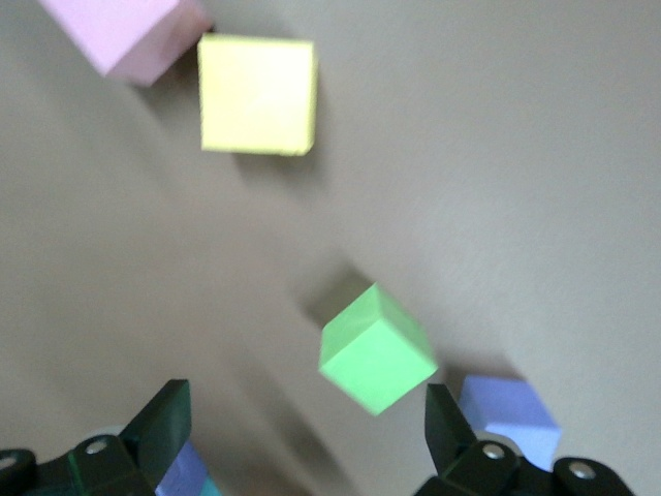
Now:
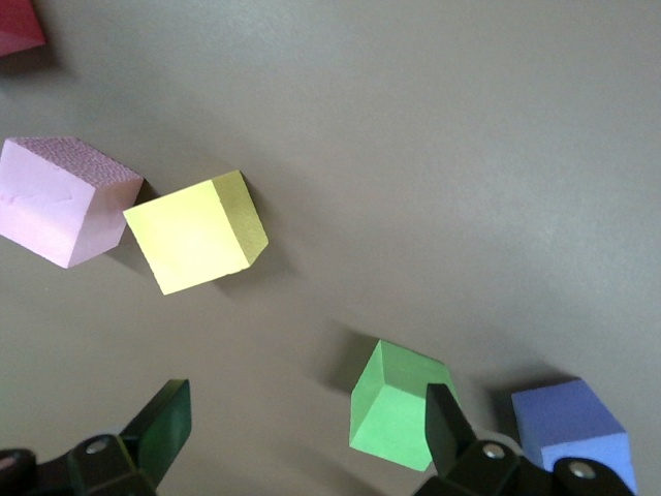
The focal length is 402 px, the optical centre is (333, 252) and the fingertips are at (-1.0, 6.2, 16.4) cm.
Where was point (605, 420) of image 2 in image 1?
[545, 415]
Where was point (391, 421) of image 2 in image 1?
[368, 358]
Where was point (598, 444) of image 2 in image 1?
[536, 433]
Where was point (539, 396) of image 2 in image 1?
[490, 384]
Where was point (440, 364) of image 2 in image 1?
[419, 324]
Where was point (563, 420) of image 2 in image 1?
[509, 406]
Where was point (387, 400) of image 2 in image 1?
[374, 336]
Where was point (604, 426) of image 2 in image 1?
[544, 420]
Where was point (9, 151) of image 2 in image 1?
out of view
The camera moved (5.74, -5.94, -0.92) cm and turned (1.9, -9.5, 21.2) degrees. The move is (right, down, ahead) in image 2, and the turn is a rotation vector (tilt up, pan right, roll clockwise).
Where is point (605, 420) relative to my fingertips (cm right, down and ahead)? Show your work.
Match in image 1: (545, 415)
Lens distortion: small
Corrected for the turn = (545, 415) rotated by (-1.9, 9.5, -21.2) degrees = (698, 338)
Parallax in x = 698 − 605 = 93 px
Pixels from centre = 698 − 333 = 365 px
Depth = (focal length × move right − pixels from centre × move ahead) / parallax = (402 × 5.74 − 365 × (-0.92)) / 93 = (2307.48 − (-335.8)) / 93 = 2643.28 / 93 = 28.4 cm
Right of the camera ≈ 19.4 cm
Down from the camera ≈ 12.0 cm
Offset = (right, down, depth) − fingertips = (19.4, 12.0, 28.4) − (-1.0, 6.2, 16.4) = (20.4, 5.8, 12.0) cm
Would the fingertips close on that exact spot? no
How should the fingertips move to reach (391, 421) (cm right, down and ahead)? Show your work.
Match in image 1: (368, 358)
Lens distortion: small
Corrected for the turn = (368, 358) rotated by (-1.9, 9.5, -21.2) degrees = (477, 343)
Parallax in x = 477 − 391 = 86 px
Pixels from centre = 477 − 333 = 144 px
Depth = (focal length × move right − pixels from centre × move ahead) / parallax = (402 × 5.74 − 144 × (-0.92)) / 86 = (2307.48 − (-132.48)) / 86 = 2439.96 / 86 = 28.4 cm
Right of the camera ≈ 4.1 cm
Down from the camera ≈ 12.1 cm
Offset = (right, down, depth) − fingertips = (4.1, 12.1, 28.4) − (-1.0, 6.2, 16.4) = (5.1, 5.9, 12.0) cm
Would the fingertips close on that exact spot? no
